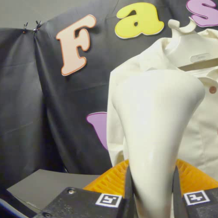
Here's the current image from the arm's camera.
Q: How far is the surface at column 215, row 46 from me, looking through this camera?
Options: 20.1 cm | 63.2 cm | 111.9 cm | 35.6 cm
A: 20.1 cm
Q: Along the viewing direction, how far away is the surface at column 88, row 117?
Options: 18.8 cm | 68.2 cm | 9.8 cm | 35.8 cm
A: 68.2 cm
Q: So how far away from us is the surface at column 43, row 147 in this picture?
Options: 66.3 cm | 552.5 cm | 272.5 cm | 134.4 cm
A: 66.3 cm
Q: Kindly provide the distance between the surface at column 90, row 163 and the surface at column 88, row 117.
Options: 112.3 cm | 29.4 cm | 219.6 cm | 57.4 cm
A: 29.4 cm
Q: how far away is the surface at column 90, row 163 from the camera in this shot
Options: 113.7 cm | 72.7 cm
A: 72.7 cm
